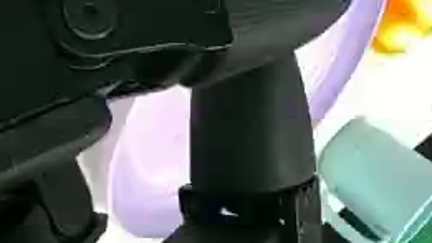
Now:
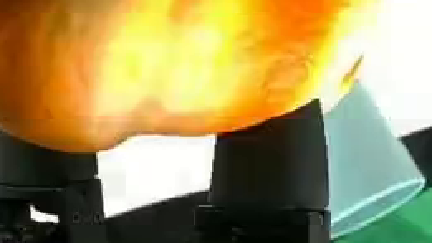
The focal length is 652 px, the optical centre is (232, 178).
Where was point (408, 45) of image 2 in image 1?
[399, 87]
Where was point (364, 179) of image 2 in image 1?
[412, 193]
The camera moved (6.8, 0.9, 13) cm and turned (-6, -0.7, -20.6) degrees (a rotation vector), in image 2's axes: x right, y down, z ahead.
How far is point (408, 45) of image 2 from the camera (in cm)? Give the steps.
Same point in image 1: (399, 87)
Lens distortion: small
Without the rotation = (399, 87) rotated by (6, 0.7, 20.6) degrees = (444, 85)
Shift in y = 85 - 45 = 40 px
Pixels from centre = 85 - 178 = -93 px
Depth = (focal length × move down - pixels from centre × move ahead) / shift = (652 × 0.9 - (-93) × 13) / 40 = (586.8 - (-1209)) / 40 = 1795.8 / 40 = 44.9 cm
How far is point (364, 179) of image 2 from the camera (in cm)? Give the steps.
Same point in image 1: (412, 193)
Lens distortion: small
Without the rotation = (412, 193) rotated by (6, 0.7, 20.6) degrees = (415, 190)
Shift in x = 415 - 364 = 51 px
Pixels from centre = 415 - 232 = 183 px
Depth = (focal length × move right - pixels from centre × move ahead) / shift = (652 × 6.8 - 183 × 13) / 51 = (4433.6 - 2379) / 51 = 2054.6 / 51 = 40.3 cm
